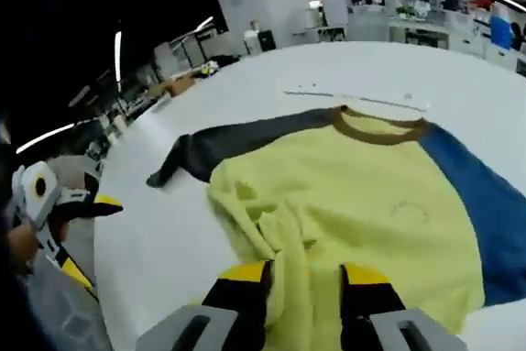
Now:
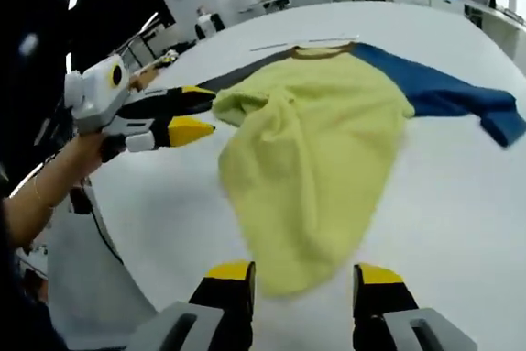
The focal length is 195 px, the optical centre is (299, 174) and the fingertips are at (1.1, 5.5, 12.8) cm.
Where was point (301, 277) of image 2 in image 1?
out of view
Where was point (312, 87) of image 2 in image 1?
[351, 224]
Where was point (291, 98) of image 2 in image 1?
[313, 237]
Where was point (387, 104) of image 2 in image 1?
[457, 285]
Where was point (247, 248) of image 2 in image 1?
out of view
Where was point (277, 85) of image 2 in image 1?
[300, 186]
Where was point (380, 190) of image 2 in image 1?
out of view
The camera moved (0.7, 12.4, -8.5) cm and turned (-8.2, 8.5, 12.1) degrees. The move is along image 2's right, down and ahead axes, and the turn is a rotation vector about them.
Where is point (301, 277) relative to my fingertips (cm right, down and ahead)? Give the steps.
Same point in image 1: out of view, so can't triangulate
Depth by eye ≈ 13.5 cm
Right of the camera ≈ 0.1 cm
Down from the camera ≈ 7.9 cm
Offset = (right, down, depth) − fingertips = (0.1, 7.9, 13.5) − (1.1, 5.5, 12.8) = (-1.0, 2.4, 0.7) cm
If I closed now, would that point be between the fingertips? no
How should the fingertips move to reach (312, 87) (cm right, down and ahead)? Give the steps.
Same point in image 1: (351, 224)
Lens distortion: too large to triangulate
Depth by eye ≈ 24.4 cm
Right of the camera ≈ 1.8 cm
Down from the camera ≈ -11.8 cm
Offset = (right, down, depth) − fingertips = (1.8, -11.8, 24.4) − (1.1, 5.5, 12.8) = (0.7, -17.3, 11.6) cm
If I closed now, would that point be between the fingertips? no
